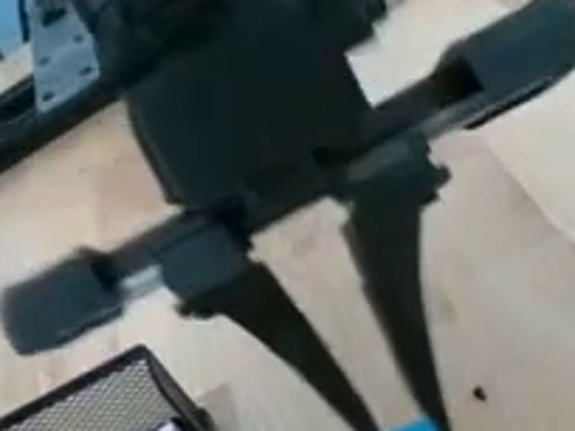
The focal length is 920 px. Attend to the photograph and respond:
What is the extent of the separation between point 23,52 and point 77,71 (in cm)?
13.6

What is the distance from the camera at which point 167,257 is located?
269mm

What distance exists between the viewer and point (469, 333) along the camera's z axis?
35.7cm

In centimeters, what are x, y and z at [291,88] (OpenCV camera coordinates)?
(0.0, -3.0, 23.3)

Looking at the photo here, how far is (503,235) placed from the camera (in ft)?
1.26

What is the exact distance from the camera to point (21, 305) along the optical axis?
0.27m

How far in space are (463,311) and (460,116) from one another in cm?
11.0

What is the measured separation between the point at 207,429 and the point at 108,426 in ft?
0.14

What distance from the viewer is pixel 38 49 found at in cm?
67.9

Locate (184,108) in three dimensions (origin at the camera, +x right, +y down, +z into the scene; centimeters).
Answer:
(-2.7, -2.7, 23.8)

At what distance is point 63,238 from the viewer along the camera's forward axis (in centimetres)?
53.0

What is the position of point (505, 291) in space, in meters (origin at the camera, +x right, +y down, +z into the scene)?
(0.079, 0.030, 0.365)

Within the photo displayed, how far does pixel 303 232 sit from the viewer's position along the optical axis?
0.44m

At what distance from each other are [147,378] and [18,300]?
9.8cm

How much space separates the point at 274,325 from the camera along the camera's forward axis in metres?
0.28

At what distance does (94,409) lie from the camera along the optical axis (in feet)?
1.16
